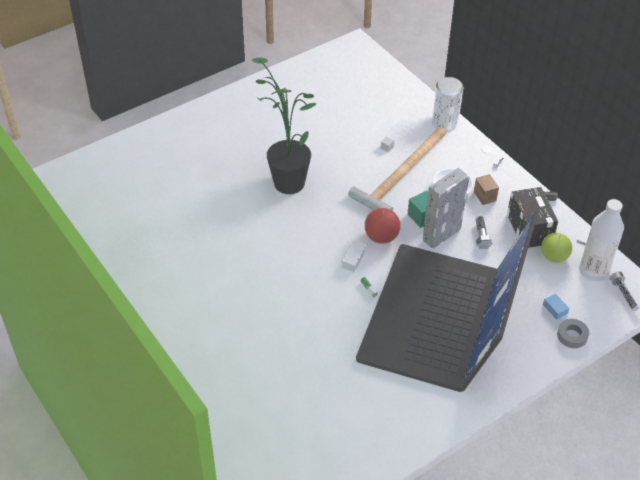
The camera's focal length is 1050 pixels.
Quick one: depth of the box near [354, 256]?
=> 7.5 ft
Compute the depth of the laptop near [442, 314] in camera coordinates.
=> 7.2 ft
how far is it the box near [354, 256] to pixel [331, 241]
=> 0.3 ft
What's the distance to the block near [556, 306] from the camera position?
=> 7.2 ft
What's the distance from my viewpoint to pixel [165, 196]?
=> 8.0 ft
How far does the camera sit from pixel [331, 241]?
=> 7.7 ft
